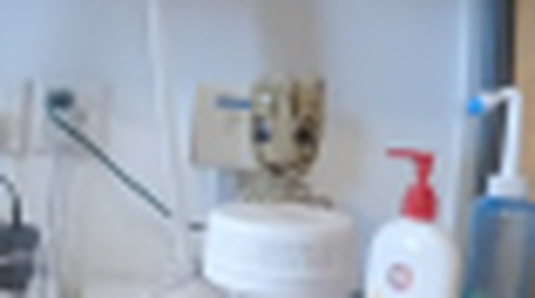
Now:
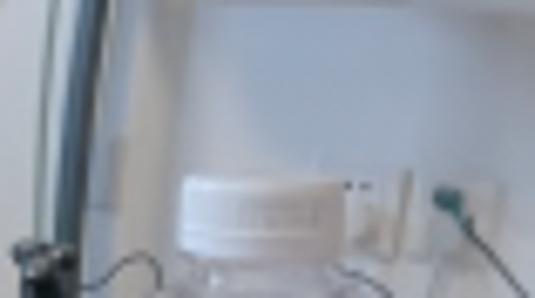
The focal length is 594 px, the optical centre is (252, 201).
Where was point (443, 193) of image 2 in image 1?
[55, 95]
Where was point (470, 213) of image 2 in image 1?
[80, 110]
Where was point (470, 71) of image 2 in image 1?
out of view
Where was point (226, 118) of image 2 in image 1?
out of view
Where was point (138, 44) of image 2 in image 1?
out of view
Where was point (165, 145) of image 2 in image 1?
out of view
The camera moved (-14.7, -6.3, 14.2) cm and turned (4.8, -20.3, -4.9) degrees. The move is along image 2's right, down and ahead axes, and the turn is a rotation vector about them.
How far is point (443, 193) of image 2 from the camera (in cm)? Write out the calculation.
Match in image 1: (55, 95)
Lens distortion: too large to triangulate
Depth ≈ 50.8 cm
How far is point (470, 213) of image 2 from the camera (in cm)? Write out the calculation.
Match in image 1: (80, 110)
Lens distortion: too large to triangulate
Depth ≈ 51.0 cm
